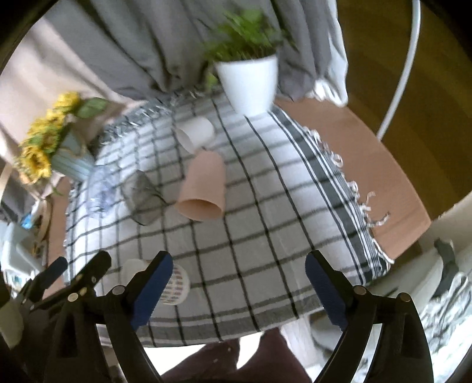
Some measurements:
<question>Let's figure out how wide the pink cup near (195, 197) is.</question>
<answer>6.6 centimetres.</answer>
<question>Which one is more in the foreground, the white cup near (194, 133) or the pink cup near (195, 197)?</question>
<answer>The pink cup.</answer>
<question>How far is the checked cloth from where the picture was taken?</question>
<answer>29.9 centimetres.</answer>
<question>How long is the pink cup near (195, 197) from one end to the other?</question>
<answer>12.0 centimetres.</answer>
